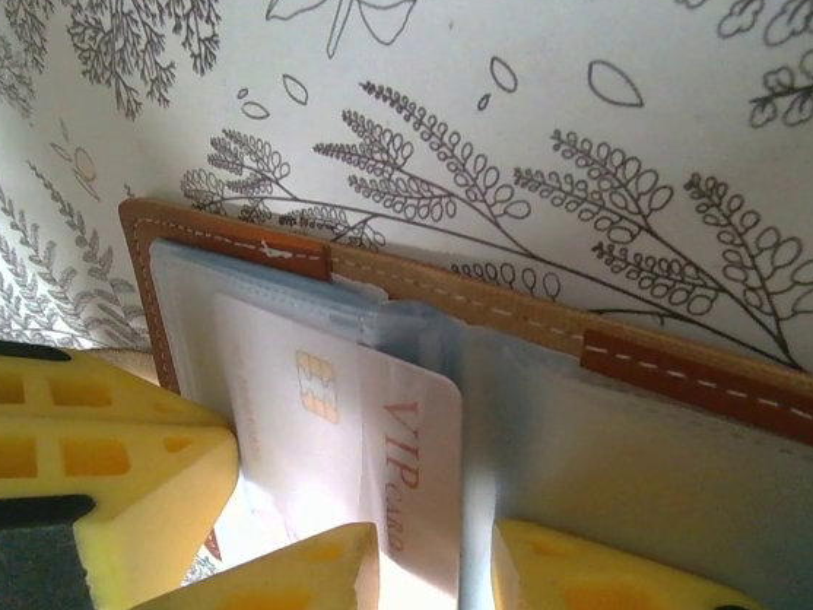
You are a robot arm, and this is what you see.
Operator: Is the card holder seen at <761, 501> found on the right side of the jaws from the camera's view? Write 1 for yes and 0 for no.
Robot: 1
